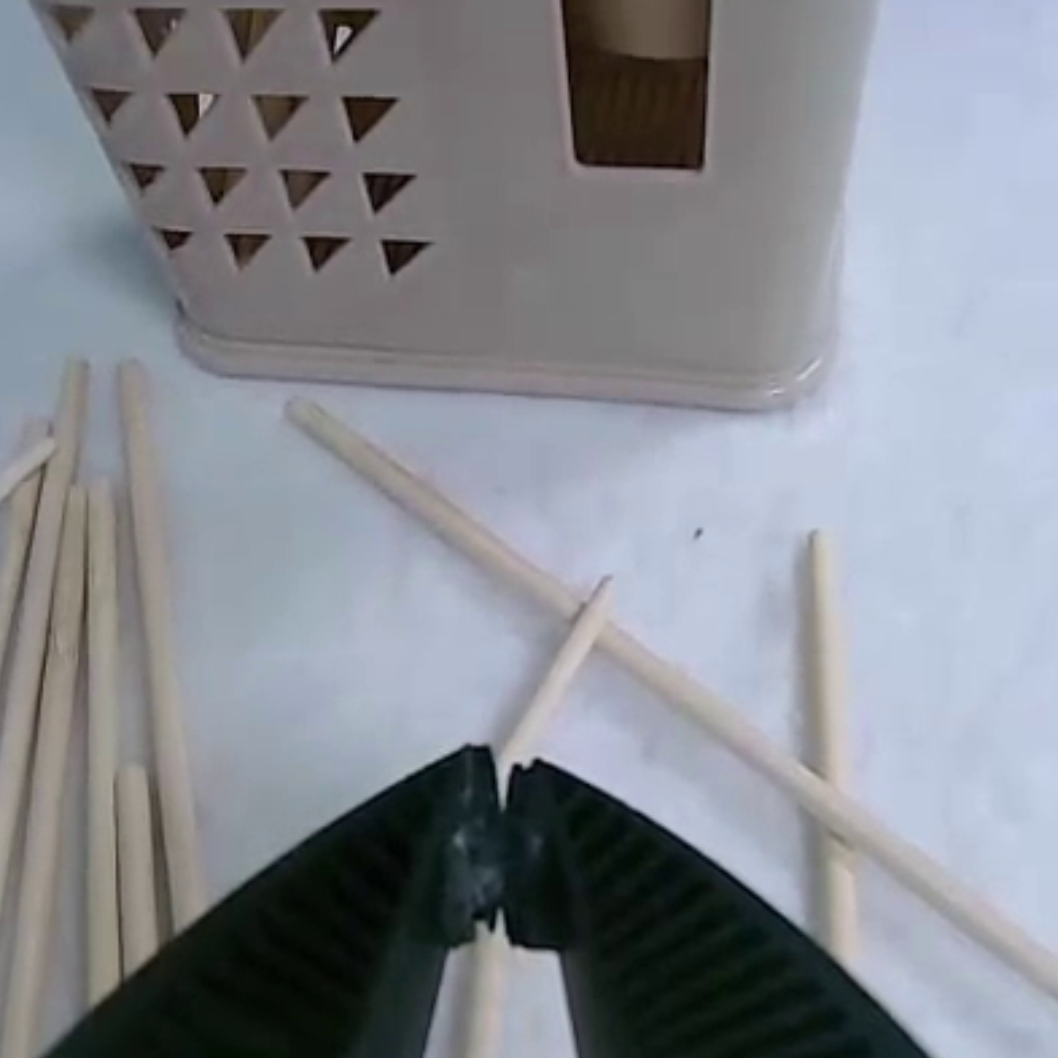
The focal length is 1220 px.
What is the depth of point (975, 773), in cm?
21.0
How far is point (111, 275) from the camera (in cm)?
30.1
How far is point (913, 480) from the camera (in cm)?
24.3
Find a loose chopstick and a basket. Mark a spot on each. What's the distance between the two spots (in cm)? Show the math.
Loose chopstick: pixel (561, 674), depth ≈ 22.4 cm
Basket: pixel (464, 181), depth ≈ 21.7 cm
Gap in the image plane ≈ 9.0 cm
Depth gap = 22.4 − 21.7 = 0.7 cm
Total distance = √(gap in the image plane² + depth gap²) = √(9.0² + 0.7²) = 9.0 cm
